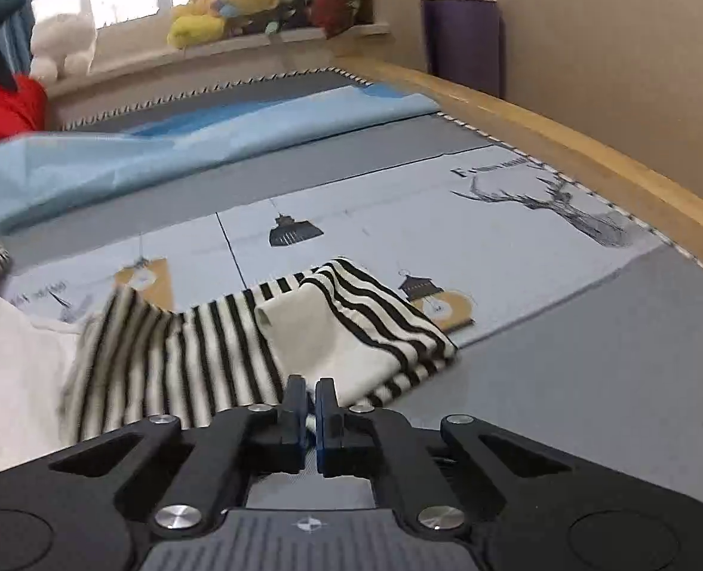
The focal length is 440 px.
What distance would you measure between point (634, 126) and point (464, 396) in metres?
0.767

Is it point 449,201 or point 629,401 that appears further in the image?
point 449,201

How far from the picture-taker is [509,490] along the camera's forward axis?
0.206ft

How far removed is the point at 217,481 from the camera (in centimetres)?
6.5

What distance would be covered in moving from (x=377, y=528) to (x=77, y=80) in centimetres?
125.8

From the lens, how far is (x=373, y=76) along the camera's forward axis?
39.68 inches

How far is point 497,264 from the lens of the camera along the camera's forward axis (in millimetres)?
395

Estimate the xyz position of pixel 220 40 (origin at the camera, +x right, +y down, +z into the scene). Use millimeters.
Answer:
(-345, -672, 1053)

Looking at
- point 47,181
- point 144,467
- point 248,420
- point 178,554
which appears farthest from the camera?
point 47,181

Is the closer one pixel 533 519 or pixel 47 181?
pixel 533 519

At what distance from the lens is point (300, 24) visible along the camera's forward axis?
115.2cm

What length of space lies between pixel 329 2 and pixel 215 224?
936mm

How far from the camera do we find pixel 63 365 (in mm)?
307

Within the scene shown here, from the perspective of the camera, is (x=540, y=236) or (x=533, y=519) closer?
(x=533, y=519)

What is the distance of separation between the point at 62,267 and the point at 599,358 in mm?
532

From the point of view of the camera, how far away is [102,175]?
56.7cm

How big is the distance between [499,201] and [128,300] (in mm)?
399

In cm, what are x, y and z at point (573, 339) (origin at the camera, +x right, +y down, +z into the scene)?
(17.0, 4.1, 31.1)

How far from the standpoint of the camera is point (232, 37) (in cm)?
106.9

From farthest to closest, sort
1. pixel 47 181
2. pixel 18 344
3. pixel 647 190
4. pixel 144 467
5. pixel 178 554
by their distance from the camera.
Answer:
pixel 47 181
pixel 647 190
pixel 18 344
pixel 144 467
pixel 178 554

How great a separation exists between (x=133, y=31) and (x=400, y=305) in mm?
1574

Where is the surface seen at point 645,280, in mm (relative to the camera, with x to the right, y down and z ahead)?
(281, -5, 360)

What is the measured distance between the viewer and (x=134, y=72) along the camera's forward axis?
3.200ft
